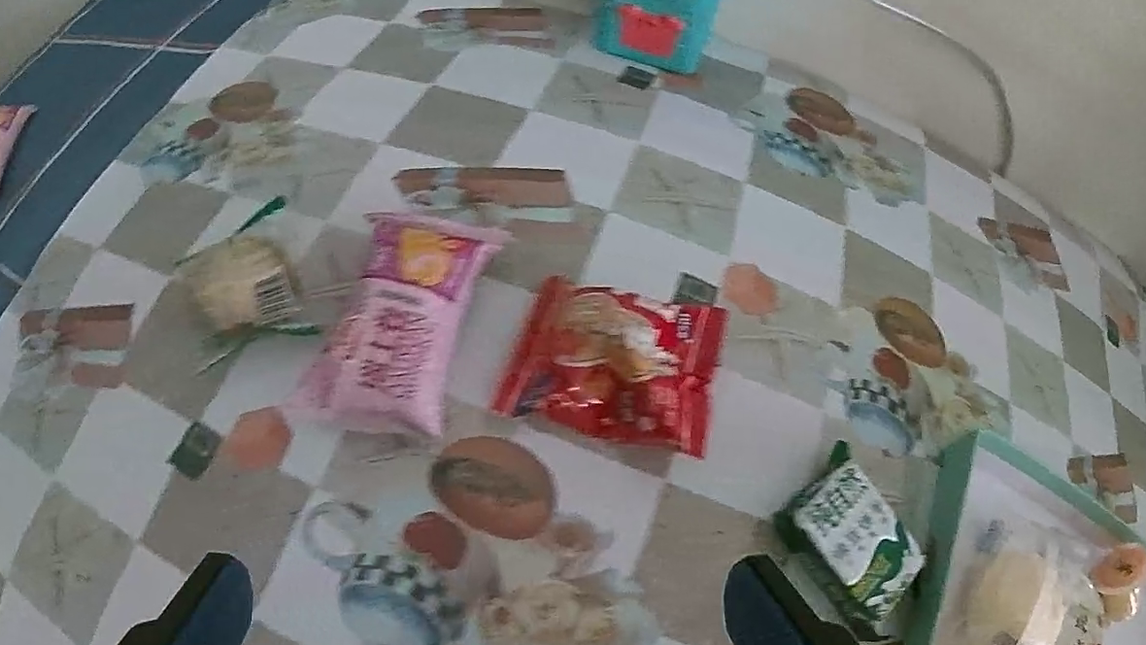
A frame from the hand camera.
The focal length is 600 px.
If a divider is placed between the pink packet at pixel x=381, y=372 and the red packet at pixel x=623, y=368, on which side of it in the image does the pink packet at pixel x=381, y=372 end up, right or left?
left
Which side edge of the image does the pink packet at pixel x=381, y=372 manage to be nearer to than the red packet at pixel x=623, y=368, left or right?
left
